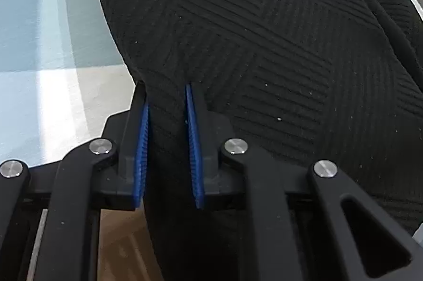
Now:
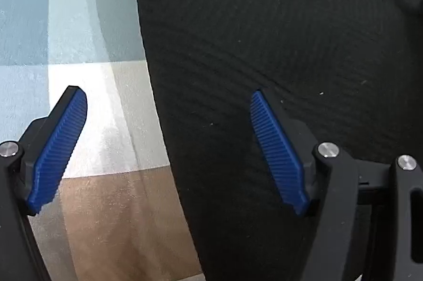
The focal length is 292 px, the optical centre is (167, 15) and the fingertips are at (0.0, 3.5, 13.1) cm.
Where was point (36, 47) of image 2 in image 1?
[26, 51]
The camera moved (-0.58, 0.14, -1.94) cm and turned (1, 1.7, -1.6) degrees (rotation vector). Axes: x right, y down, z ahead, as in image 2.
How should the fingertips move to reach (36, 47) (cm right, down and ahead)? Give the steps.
Match in image 1: (26, 51)
Lens distortion: too large to triangulate
Depth ≈ 18.2 cm
Right of the camera ≈ -8.8 cm
Down from the camera ≈ 2.2 cm
Offset = (right, down, depth) − fingertips = (-8.8, 2.2, 18.2) − (0.0, 3.5, 13.1) = (-8.8, -1.3, 5.1) cm
Between the fingers? no
